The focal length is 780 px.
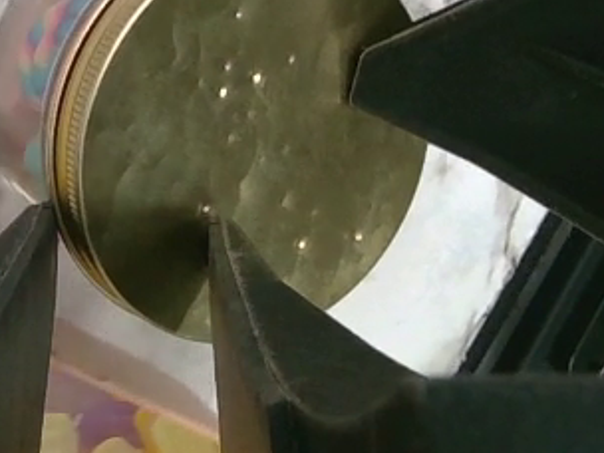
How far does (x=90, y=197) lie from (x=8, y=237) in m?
0.015

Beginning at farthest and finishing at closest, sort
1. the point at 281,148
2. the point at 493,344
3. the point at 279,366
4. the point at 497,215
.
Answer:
the point at 493,344, the point at 497,215, the point at 281,148, the point at 279,366

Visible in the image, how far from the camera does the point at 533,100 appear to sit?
0.457 feet

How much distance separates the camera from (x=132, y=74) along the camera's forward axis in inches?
5.05

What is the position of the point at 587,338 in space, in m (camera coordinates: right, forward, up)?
(0.115, 0.350, -0.045)

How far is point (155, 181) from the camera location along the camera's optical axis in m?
0.137

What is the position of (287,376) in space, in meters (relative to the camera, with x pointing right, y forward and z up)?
(-0.002, 0.077, -0.014)

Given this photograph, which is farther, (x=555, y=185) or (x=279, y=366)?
(x=555, y=185)

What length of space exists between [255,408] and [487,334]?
0.264m

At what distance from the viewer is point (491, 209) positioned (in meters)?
0.302

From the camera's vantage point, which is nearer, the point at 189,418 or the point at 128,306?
the point at 128,306

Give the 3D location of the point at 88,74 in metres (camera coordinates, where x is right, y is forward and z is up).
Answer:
(-0.036, 0.127, 0.026)

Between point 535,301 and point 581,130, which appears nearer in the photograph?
point 581,130

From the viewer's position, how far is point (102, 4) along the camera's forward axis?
13.2 cm

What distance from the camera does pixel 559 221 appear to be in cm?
32.9

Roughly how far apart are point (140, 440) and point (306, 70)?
122mm

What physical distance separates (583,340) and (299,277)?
0.221 meters

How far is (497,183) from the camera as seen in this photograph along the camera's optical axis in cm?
30.0

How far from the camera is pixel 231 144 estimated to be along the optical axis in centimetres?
14.4

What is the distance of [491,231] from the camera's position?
305mm

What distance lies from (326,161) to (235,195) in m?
0.022

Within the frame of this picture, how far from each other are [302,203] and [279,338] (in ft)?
0.234

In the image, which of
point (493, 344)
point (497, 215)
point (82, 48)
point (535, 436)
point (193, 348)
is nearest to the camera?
point (535, 436)
